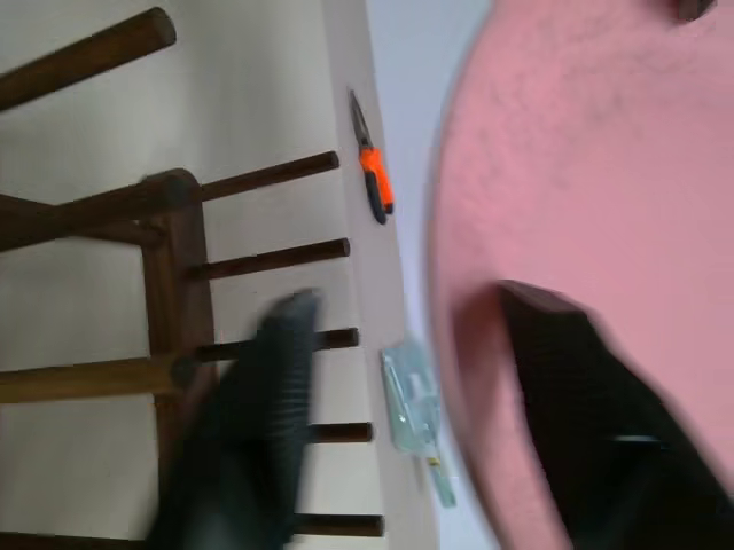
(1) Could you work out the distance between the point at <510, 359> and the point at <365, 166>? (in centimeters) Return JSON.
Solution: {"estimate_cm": 44.5}
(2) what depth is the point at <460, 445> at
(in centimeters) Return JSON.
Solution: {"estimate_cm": 8.2}
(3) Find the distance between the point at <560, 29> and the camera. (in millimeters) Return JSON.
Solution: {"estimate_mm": 116}
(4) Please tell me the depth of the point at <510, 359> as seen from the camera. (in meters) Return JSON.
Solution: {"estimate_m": 0.090}
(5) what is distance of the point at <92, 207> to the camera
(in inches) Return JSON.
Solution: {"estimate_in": 3.7}
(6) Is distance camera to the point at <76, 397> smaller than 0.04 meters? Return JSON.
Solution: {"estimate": false}
